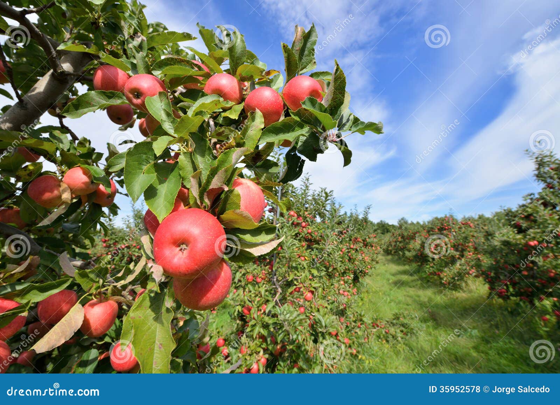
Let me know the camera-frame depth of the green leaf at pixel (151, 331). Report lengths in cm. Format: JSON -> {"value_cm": 31.3}
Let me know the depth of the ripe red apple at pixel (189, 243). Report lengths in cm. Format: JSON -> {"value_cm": 29.4}
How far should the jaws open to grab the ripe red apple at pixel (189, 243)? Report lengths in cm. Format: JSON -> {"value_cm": 7.5}
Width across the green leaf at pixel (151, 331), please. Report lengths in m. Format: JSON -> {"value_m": 0.051}
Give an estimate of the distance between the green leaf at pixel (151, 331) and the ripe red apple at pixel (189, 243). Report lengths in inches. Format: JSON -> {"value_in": 4.2}
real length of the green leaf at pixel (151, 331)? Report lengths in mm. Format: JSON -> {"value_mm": 87}
